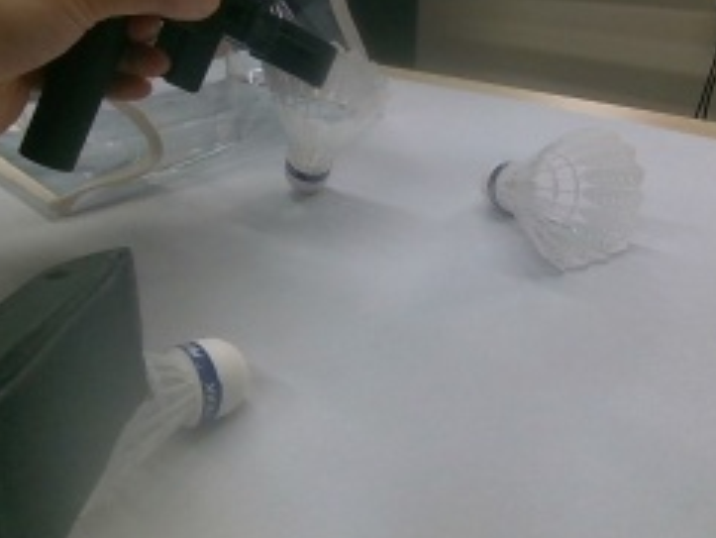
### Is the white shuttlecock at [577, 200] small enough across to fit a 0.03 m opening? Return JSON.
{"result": false}

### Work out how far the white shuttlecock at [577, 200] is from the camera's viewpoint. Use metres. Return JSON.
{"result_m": 0.305}

